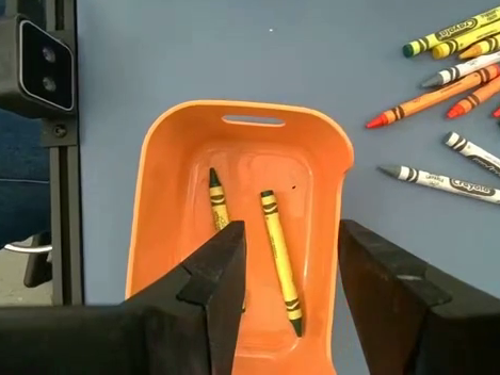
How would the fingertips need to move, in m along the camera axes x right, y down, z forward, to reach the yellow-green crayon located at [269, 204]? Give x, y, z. -0.006, -0.005, 0.107
